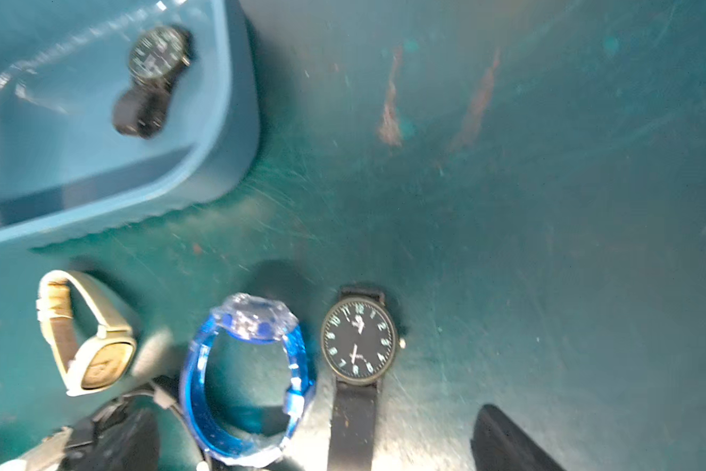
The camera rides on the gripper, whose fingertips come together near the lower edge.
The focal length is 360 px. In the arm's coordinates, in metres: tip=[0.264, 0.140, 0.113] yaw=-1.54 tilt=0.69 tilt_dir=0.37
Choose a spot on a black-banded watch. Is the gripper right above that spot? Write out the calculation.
Black-banded watch: at (362, 343)
Going straight down, the gripper lands at: (354, 377)
Error right in the picture ≈ 0.004 m
Error up in the picture ≈ 0.016 m
Picture right, in the arm's axes = (cos(yaw), sin(yaw)) = (cos(-1.54), sin(-1.54)) = (0.031, -1.000)
Picture up, in the arm's axes = (-sin(yaw), cos(yaw)) = (1.000, 0.031)
Move = error right × picture right + error up × picture up = 0.004 × (0.031, -1.000) + 0.016 × (1.000, 0.031) = (0.016, -0.004) m
Goal = tip + move = (0.264, 0.140) + (0.016, -0.004) = (0.280, 0.136) m
Length of the move = √(0.016² + (-0.004)²) = 0.016 m
Lined up (within 0.02 m)? 0.016 < 0.02, so yes
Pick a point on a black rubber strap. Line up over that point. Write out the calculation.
Black rubber strap: at (355, 409)
Going straight down, the gripper lands at: (354, 377)
Error right in the picture ≈ 0.000 m
Error up in the picture ≈ -0.016 m
Picture right, in the arm's axes = (cos(yaw), sin(yaw)) = (cos(-1.54), sin(-1.54)) = (0.031, -1.000)
Picture up, in the arm's axes = (-sin(yaw), cos(yaw)) = (1.000, 0.031)
Move = error right × picture right + error up × picture up = 0.000 × (0.031, -1.000) + (-0.016) × (1.000, 0.031) = (-0.016, 0.000) m
Goal = tip + move = (0.264, 0.140) + (-0.016, 0.000) = (0.248, 0.140) m
Length of the move = √((-0.016)² + 0.000²) = 0.016 m
Lined up already (within 0.02 m)? 0.016 < 0.02, so yes
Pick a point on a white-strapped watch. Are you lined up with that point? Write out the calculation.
White-strapped watch: at (92, 363)
Going straight down, the gripper lands at: (354, 377)
Error right in the picture ≈ -0.147 m
Error up in the picture ≈ 0.003 m
Picture right, in the arm's axes = (cos(yaw), sin(yaw)) = (cos(-1.54), sin(-1.54)) = (0.031, -1.000)
Picture up, in the arm's axes = (-sin(yaw), cos(yaw)) = (1.000, 0.031)
Move = error right × picture right + error up × picture up = -0.147 × (0.031, -1.000) + 0.003 × (1.000, 0.031) = (-0.002, 0.147) m
Goal = tip + move = (0.264, 0.140) + (-0.002, 0.147) = (0.262, 0.287) m
Length of the move = √((-0.002)² + 0.147²) = 0.147 m
Lined up (within 0.02 m)? 0.147 ≥ 0.02, so no
